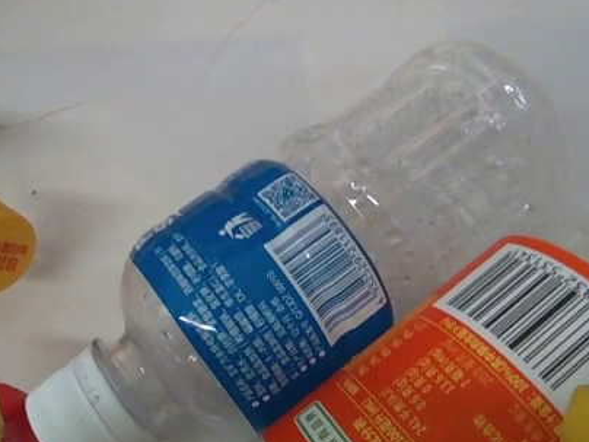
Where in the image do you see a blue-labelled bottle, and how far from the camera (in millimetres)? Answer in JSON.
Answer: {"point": [260, 292], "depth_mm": 133}
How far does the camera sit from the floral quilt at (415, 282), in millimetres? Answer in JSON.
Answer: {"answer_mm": null}
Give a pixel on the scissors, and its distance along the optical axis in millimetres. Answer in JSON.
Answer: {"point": null, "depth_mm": null}
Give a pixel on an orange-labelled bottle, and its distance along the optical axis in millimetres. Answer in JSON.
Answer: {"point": [493, 394], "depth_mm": 112}
